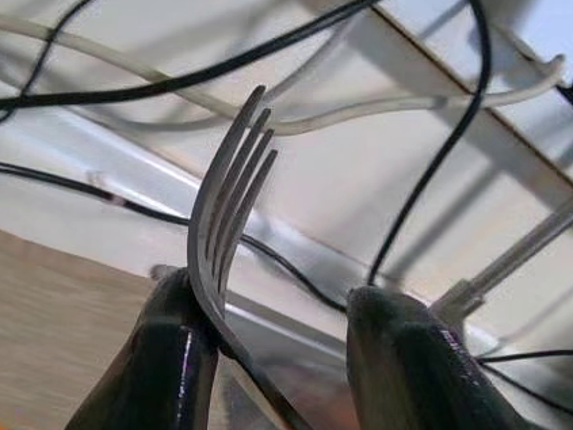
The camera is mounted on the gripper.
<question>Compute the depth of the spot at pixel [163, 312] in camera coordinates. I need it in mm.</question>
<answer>Somewhere near 79 millimetres.</answer>
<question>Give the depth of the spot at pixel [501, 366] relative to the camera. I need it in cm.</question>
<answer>I'd say 64.3 centimetres.</answer>
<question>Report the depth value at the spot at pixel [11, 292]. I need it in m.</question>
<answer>Around 0.255 metres.</answer>
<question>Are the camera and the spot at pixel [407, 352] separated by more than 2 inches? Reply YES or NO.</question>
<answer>YES</answer>
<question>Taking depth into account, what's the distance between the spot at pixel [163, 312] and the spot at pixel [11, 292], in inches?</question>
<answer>Around 8.4 inches.</answer>
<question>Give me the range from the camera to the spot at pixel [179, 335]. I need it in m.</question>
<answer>Depth: 0.073 metres.</answer>
